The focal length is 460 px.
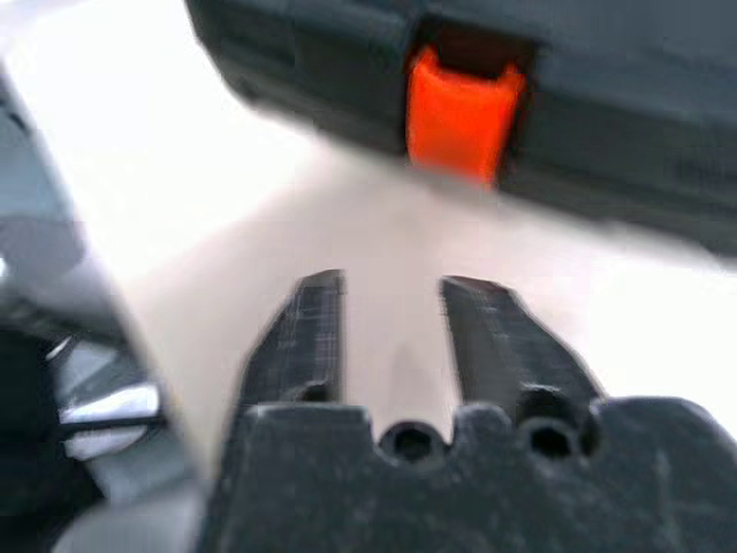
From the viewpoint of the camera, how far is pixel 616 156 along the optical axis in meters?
0.120

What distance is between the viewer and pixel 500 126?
0.404 ft

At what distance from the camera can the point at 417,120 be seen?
13.2 centimetres

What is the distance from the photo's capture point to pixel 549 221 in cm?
15.0

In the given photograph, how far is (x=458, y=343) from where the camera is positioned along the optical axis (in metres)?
0.094

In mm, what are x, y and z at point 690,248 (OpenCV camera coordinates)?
(99, -8, 138)

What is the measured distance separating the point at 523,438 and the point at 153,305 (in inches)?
5.43

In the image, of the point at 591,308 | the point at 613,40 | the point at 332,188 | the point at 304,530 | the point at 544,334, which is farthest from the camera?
the point at 332,188

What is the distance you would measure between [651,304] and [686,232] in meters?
0.023

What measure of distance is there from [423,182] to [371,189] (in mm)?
18

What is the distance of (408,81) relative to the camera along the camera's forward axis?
128 millimetres

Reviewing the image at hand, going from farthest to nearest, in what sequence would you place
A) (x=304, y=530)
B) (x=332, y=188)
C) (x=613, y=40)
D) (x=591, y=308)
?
(x=332, y=188) → (x=591, y=308) → (x=613, y=40) → (x=304, y=530)

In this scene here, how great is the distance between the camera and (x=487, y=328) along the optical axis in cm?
7.8

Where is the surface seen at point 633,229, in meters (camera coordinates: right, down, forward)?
(0.083, -0.014, 0.140)

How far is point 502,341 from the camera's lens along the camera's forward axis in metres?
0.074

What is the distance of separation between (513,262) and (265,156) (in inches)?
3.95

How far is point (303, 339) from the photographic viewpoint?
7.5cm

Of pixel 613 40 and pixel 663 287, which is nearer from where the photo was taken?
pixel 613 40

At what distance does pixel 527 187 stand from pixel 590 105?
30mm

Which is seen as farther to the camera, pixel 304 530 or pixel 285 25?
pixel 285 25

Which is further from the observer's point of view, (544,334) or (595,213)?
(595,213)

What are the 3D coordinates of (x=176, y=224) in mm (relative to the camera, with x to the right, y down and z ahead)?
(-70, -19, 170)

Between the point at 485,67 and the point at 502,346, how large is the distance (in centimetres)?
8.3
